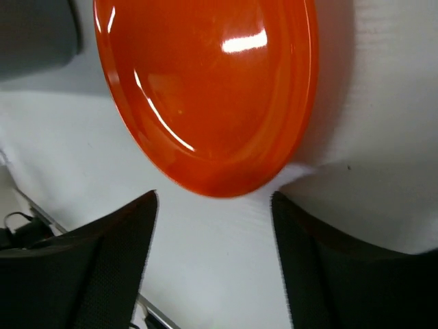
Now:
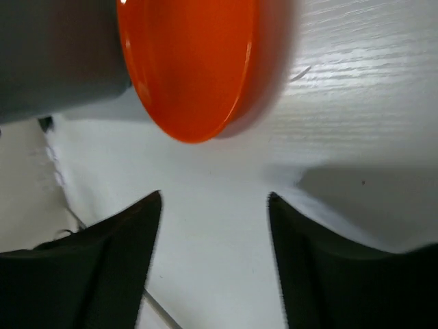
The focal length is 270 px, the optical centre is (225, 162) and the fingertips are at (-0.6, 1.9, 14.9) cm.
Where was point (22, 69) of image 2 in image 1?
out of view
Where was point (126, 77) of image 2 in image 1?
[73, 43]
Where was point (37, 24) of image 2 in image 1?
out of view
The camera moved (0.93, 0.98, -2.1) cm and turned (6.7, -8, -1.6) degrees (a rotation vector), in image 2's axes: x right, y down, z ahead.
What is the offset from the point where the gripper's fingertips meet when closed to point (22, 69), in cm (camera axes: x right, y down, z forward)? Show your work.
Same point in image 1: out of view, so can't triangulate
Estimated depth ≈ 19.1 cm
Right of the camera ≈ -14.5 cm
Down from the camera ≈ -6.7 cm
From the fingertips = (right, down, depth) − fingertips = (-14.5, -6.7, 19.1) − (-0.6, 1.9, 14.9) = (-13.9, -8.6, 4.2) cm
Between the fingers? no
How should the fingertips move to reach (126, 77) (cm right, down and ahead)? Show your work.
Same point in image 1: (73, 43)
Lens distortion: small
Without the rotation = (73, 43) rotated by (-6.7, 8, 1.6) degrees = (127, 82)
Disparity in y = 82 − 77 = 5 px, too small to triangulate
Estimated depth ≈ 25.5 cm
Right of the camera = (x − centre x) × depth / focal length = (126 − 225) × 25.5 / 270 = -9.3 cm
Down from the camera = (y − centre y) × depth / focal length = (77 − 162) × 25.5 / 270 = -8.0 cm
From the fingertips = (right, down, depth) − fingertips = (-9.3, -8.0, 25.5) − (-0.6, 1.9, 14.9) = (-8.7, -9.9, 10.6) cm
Between the fingers? no
